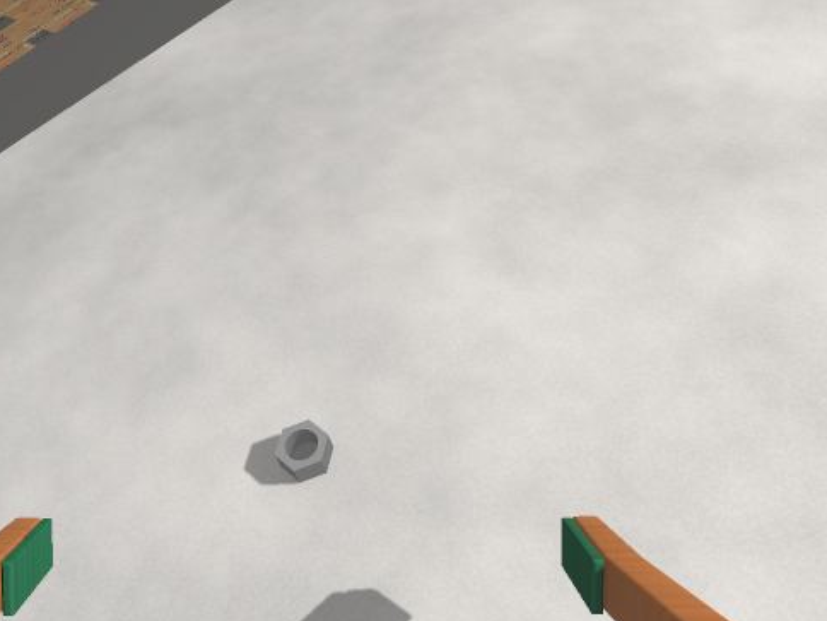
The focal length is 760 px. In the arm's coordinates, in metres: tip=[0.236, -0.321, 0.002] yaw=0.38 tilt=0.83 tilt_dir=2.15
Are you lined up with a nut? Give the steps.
Nut: at (298, 438)
Going straight down, the gripper lands at: (348, 612)
Error right in the picture ≈ -0.013 m
Error up in the picture ≈ 0.044 m
Picture right, in the arm's axes = (cos(yaw), sin(yaw)) = (cos(0.38), sin(0.38)) = (0.929, 0.371)
Picture up, in the arm's axes = (-sin(yaw), cos(yaw)) = (-0.371, 0.929)
Move = error right × picture right + error up × picture up = -0.013 × (0.929, 0.371) + 0.044 × (-0.371, 0.929) = (-0.028, 0.036) m
New position = tip + move = (0.236, -0.321) + (-0.028, 0.036) = (0.208, -0.285) m
Distance to move = √((-0.028)² + 0.036²) = 0.046 m
Lined up (within 0.02 m)? 0.046 ≥ 0.02, so no
